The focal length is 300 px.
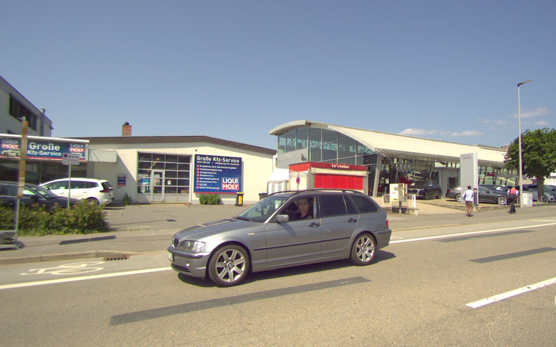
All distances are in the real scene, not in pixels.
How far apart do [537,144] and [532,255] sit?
80.8ft

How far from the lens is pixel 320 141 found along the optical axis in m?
36.2

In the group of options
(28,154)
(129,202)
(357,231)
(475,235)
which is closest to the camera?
(357,231)

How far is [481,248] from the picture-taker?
7.21 m

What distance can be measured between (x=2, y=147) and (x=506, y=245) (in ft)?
77.8

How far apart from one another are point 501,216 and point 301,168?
37.4 ft

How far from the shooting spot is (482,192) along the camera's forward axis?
945 inches

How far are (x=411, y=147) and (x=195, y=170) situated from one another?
2164cm

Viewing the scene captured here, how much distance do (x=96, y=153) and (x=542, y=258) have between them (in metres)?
22.6

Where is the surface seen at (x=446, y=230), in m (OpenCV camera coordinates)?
(6.09, 1.98, 10.76)

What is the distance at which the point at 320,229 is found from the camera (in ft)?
17.4

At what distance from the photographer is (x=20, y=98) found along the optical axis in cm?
3276

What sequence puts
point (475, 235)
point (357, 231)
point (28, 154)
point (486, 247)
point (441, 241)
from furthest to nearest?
point (28, 154) > point (475, 235) > point (441, 241) > point (486, 247) > point (357, 231)

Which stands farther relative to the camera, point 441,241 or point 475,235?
point 475,235

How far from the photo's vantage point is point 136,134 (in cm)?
2239

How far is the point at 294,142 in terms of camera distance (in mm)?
41442

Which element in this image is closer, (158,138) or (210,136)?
(158,138)

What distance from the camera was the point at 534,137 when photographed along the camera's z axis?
81.3ft

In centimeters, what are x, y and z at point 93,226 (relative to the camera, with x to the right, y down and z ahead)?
(-594, 163, 966)

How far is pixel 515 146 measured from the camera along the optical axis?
22609mm

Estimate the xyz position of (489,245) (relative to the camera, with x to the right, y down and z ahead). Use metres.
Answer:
(5.32, 1.75, 7.48)

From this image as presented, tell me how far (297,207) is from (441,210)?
16311mm

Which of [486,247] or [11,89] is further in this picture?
[11,89]
